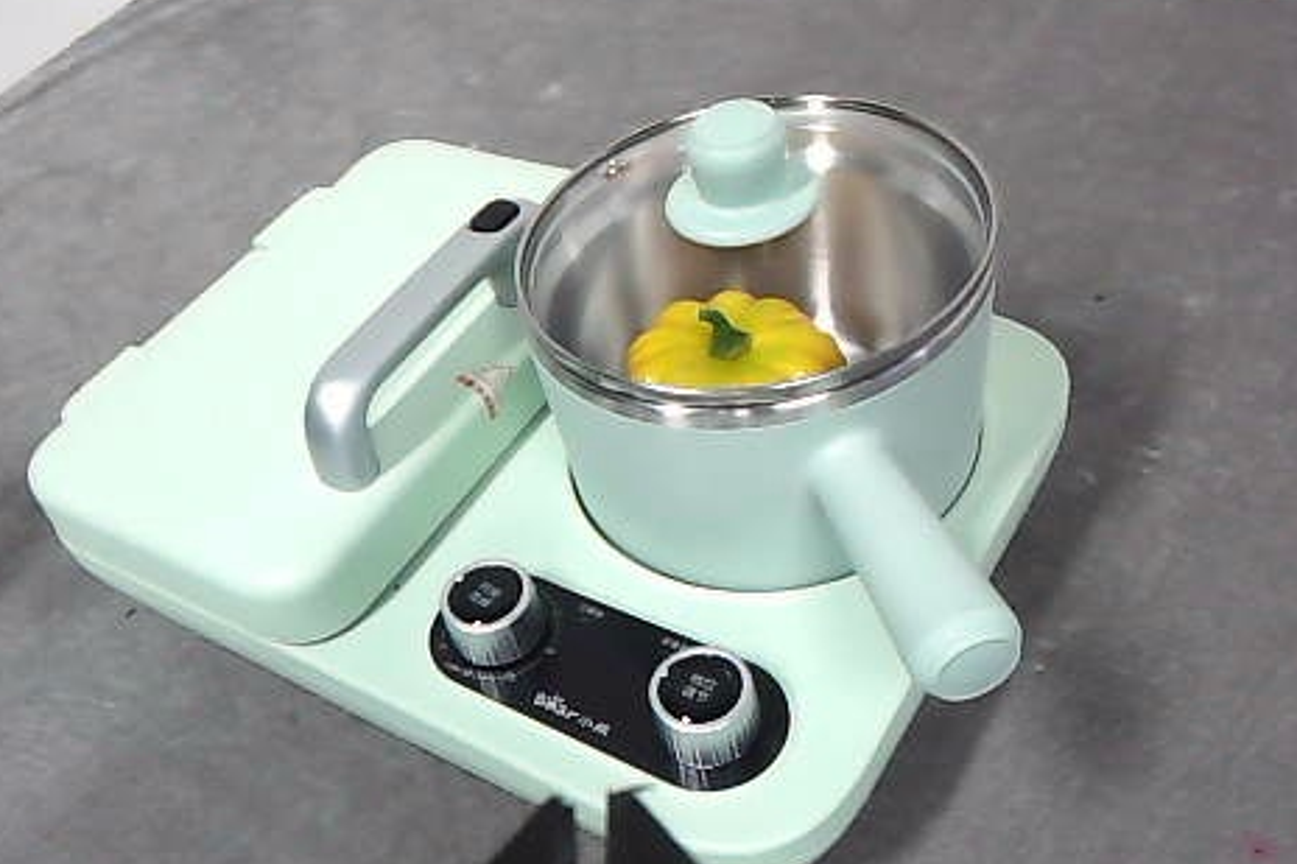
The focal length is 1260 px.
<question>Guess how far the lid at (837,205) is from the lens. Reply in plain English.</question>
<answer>The distance from the camera to the lid at (837,205) is 43 cm.</answer>
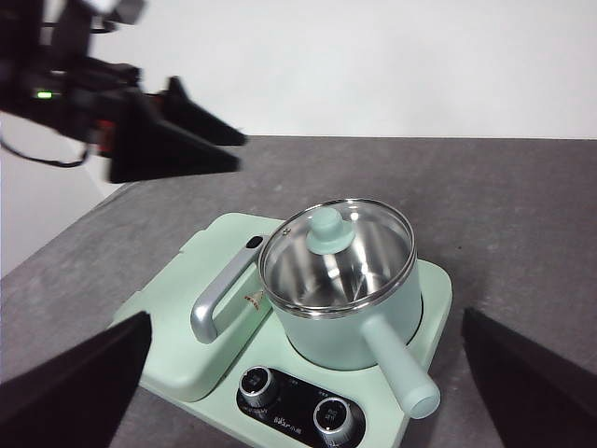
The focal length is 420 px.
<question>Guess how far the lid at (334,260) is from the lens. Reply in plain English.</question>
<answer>The distance from the camera to the lid at (334,260) is 41 cm.</answer>
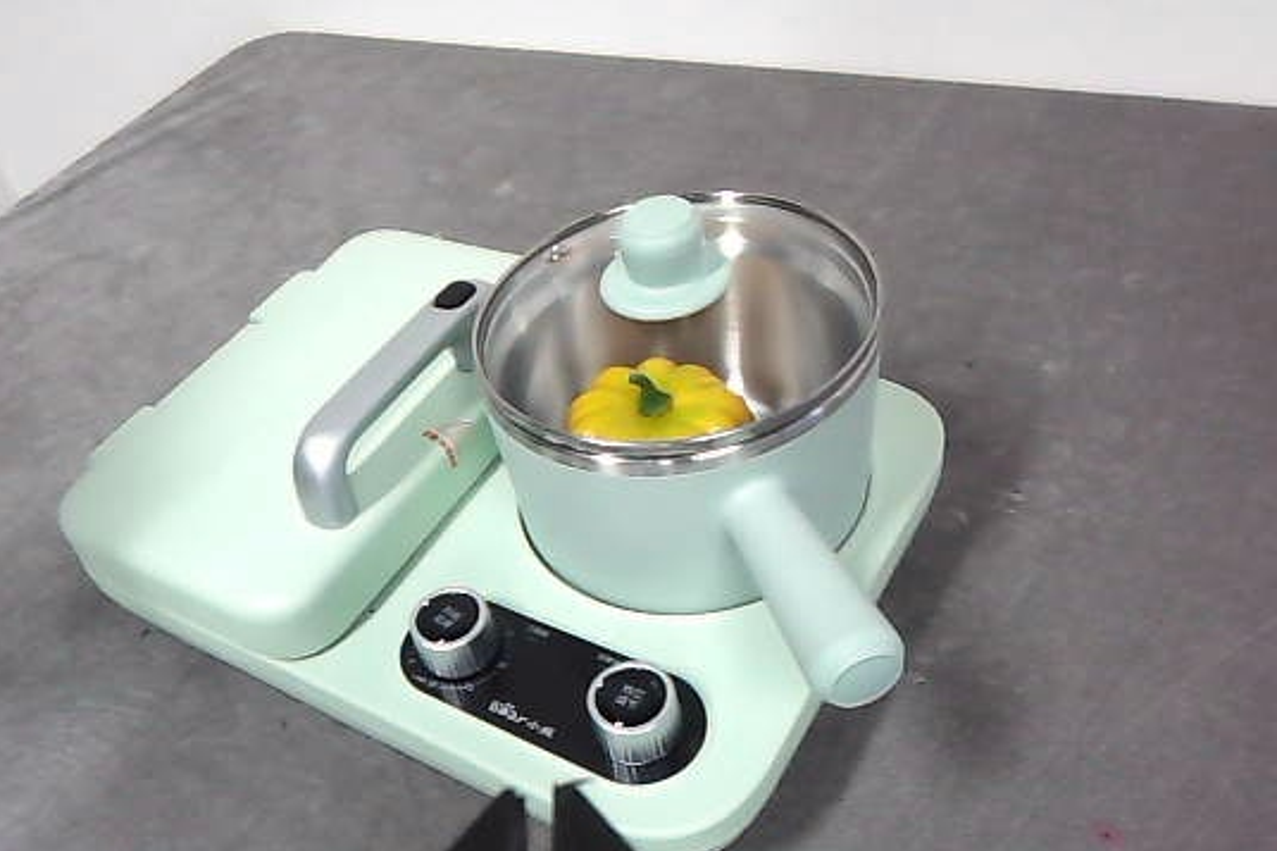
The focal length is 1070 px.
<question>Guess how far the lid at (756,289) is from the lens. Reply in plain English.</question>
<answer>The distance from the camera to the lid at (756,289) is 43 cm.</answer>
